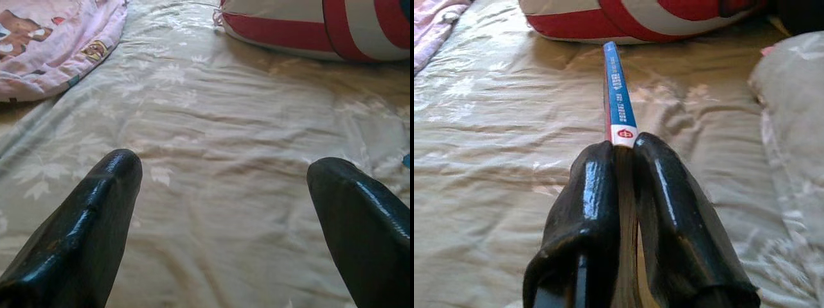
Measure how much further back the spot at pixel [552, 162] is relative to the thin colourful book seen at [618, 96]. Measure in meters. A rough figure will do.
about 0.31 m
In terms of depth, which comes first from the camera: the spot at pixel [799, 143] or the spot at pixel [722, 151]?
the spot at pixel [799, 143]
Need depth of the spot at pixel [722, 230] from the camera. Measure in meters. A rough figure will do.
about 0.07 m
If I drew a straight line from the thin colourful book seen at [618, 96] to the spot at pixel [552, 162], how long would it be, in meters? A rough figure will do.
about 0.33 m
